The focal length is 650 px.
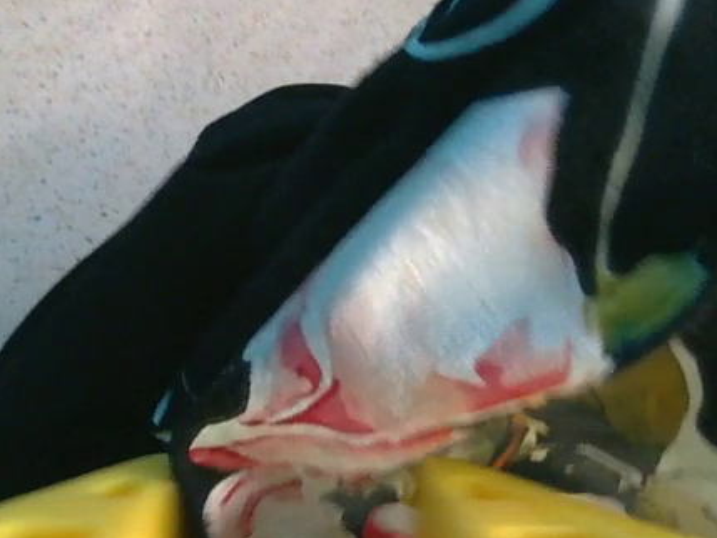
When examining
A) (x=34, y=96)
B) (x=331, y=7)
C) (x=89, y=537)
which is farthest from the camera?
(x=331, y=7)

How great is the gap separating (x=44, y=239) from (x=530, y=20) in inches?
13.01

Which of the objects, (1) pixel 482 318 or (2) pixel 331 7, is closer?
(1) pixel 482 318

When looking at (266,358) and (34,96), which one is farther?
(34,96)

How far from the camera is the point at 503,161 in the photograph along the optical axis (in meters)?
0.076

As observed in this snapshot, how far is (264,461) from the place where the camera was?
0.274 ft

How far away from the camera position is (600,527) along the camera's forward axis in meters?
0.073

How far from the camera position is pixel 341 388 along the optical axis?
0.079 meters

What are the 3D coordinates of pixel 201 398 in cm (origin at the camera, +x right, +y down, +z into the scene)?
(-2.0, 1.6, 8.1)

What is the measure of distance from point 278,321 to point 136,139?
1.189ft

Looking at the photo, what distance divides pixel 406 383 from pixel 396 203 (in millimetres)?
22

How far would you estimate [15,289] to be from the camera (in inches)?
12.62

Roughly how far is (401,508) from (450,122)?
0.054m

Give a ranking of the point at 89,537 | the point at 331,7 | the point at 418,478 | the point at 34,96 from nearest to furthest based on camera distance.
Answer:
the point at 89,537
the point at 418,478
the point at 34,96
the point at 331,7

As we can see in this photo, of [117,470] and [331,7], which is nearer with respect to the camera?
[117,470]

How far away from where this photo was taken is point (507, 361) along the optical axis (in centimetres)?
8.0

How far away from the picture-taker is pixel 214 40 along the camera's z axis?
48.6cm

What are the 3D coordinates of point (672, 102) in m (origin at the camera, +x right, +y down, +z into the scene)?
(0.033, -0.018, 0.072)

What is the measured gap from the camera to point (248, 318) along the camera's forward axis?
83 mm

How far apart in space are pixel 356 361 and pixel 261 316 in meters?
0.013

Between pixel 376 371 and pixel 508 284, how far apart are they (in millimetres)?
19

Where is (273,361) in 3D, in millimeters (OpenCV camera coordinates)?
(-11, 11, 79)

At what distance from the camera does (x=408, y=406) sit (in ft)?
0.265
